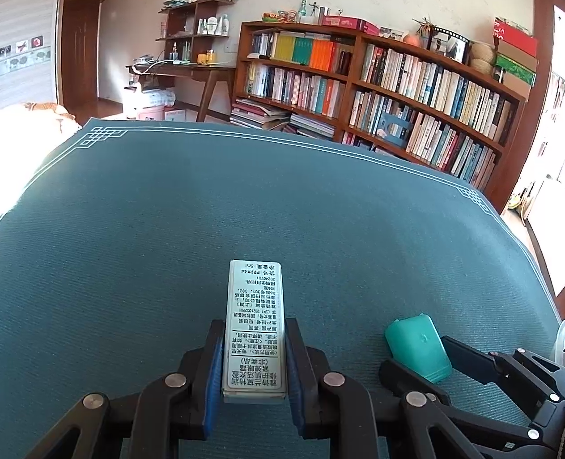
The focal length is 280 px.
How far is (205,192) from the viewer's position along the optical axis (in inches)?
10.10

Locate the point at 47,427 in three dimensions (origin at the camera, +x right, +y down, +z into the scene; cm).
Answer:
(-11.8, 9.9, 7.2)

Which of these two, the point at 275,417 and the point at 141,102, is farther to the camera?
the point at 141,102

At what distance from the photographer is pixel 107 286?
15.3 cm

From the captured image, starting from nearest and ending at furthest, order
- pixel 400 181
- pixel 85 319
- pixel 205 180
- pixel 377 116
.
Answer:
pixel 85 319
pixel 205 180
pixel 400 181
pixel 377 116

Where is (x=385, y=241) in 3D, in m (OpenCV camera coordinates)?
(0.100, 0.010, 0.253)

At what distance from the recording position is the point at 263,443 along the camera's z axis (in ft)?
0.34

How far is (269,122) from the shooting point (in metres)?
1.57

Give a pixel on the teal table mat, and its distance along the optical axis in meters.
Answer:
(166, 235), 0.201 meters

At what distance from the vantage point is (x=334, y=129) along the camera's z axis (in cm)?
138.2

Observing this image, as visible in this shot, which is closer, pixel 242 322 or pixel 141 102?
pixel 242 322

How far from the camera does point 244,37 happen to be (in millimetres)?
1448

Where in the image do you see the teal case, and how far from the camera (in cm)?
(419, 354), 14.4 cm

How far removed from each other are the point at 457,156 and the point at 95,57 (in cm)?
488.5

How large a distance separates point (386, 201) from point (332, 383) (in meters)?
0.28

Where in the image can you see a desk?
[184, 70]

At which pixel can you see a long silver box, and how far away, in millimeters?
(254, 329), 103 millimeters

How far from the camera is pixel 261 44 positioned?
1480 millimetres

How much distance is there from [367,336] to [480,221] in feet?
1.14

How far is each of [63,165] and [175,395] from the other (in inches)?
13.32

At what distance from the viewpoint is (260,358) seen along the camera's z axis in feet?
0.31
